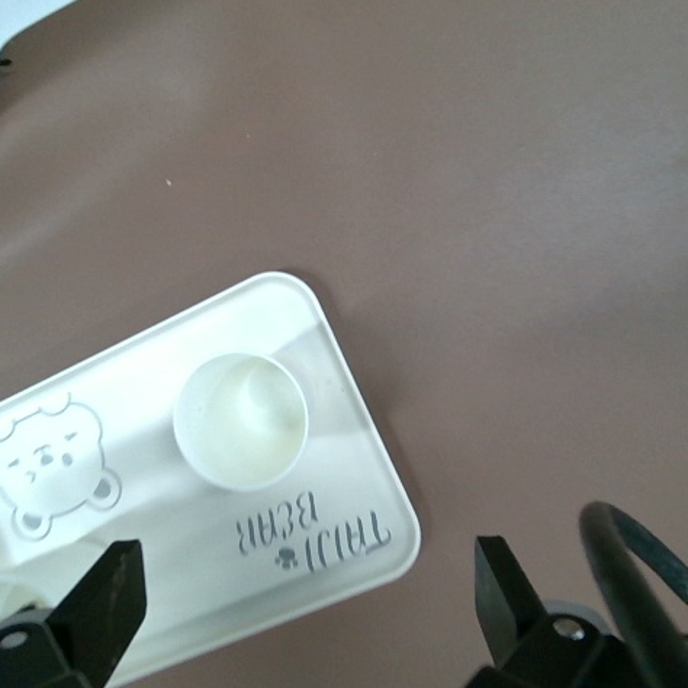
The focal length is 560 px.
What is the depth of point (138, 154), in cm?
39.5
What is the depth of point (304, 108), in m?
0.379
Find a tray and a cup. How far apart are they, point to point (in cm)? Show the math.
Tray: pixel (241, 563), depth ≈ 39.5 cm
Cup: pixel (241, 408), depth ≈ 39.0 cm
Difference in the image plane ≈ 11.0 cm
Depth difference = 39.5 − 39.0 = 0.5 cm
Distance = √(difference in the image plane² + depth difference²) = √(11.0² + 0.5²) = 11.0 cm
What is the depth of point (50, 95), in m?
0.400
